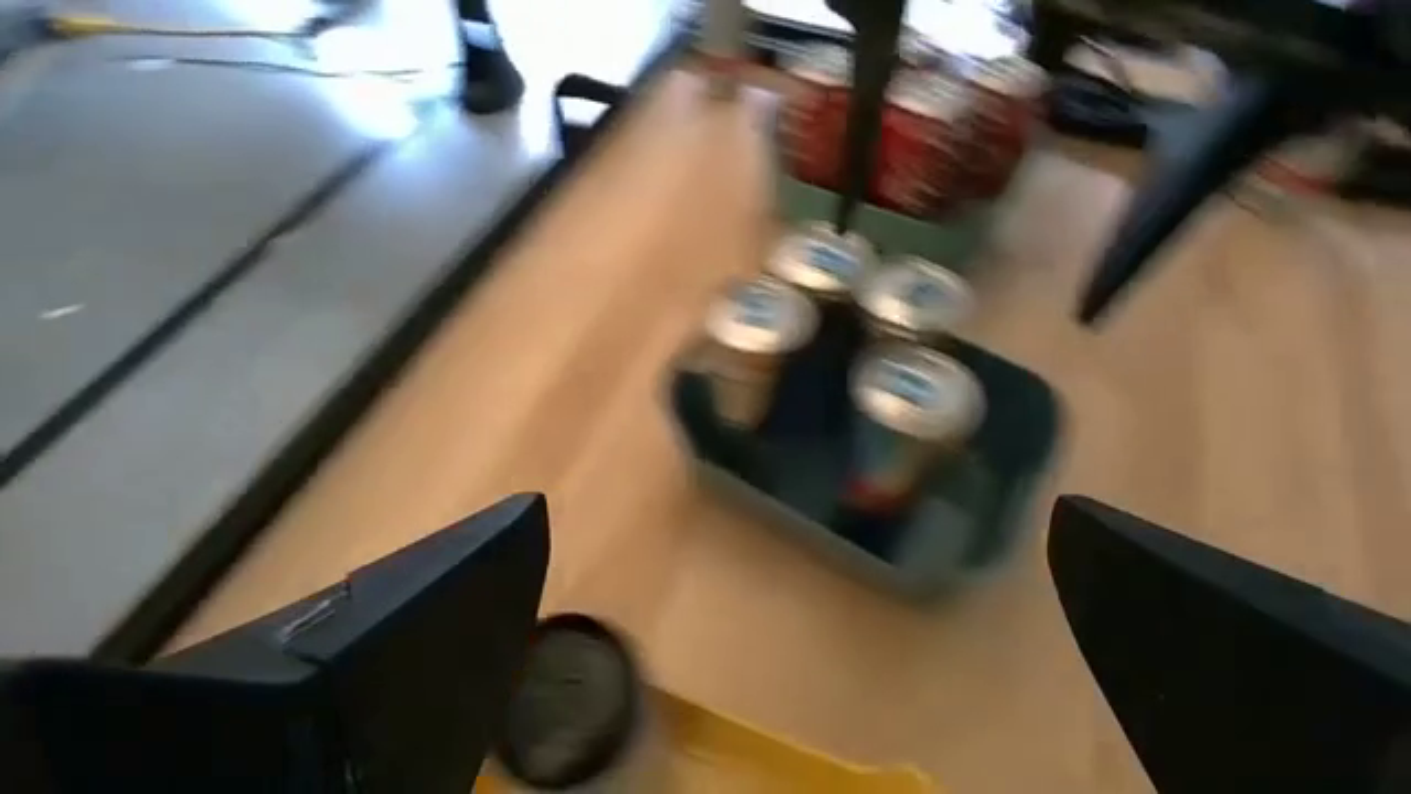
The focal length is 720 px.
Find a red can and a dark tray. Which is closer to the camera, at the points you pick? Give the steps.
Red can: at (821, 69), depth ≈ 51.8 cm
Dark tray: at (918, 552), depth ≈ 42.2 cm
Depths: 42.2 < 51.8
Closer to the camera: dark tray
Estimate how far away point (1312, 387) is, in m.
0.519
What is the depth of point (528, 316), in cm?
54.0
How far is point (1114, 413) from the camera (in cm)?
49.5
